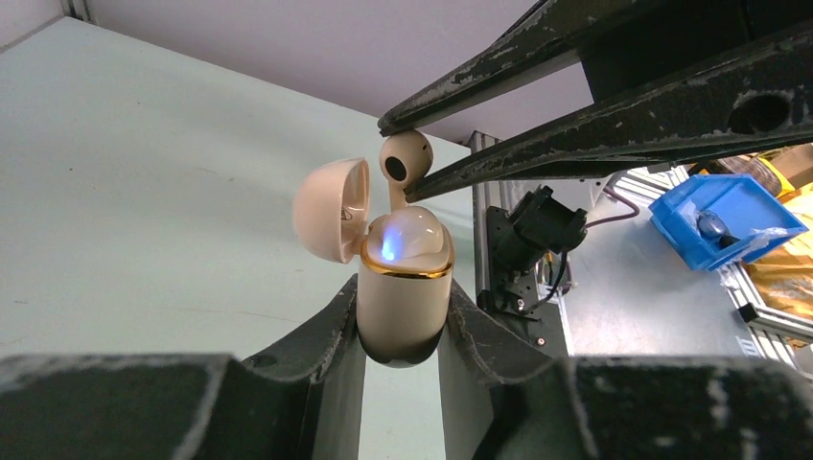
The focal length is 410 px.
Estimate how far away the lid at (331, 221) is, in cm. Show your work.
Actual size ≈ 2.3 cm
Endpoints: (331, 162), (331, 261)
Size in the image = 261 - 162 = 99 px
Depth = focal length · actual size / size in the image = 410 · 2.3 / 99 = 9.5 cm
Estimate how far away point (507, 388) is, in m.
0.05
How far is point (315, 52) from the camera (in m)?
0.72
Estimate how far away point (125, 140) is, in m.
0.54
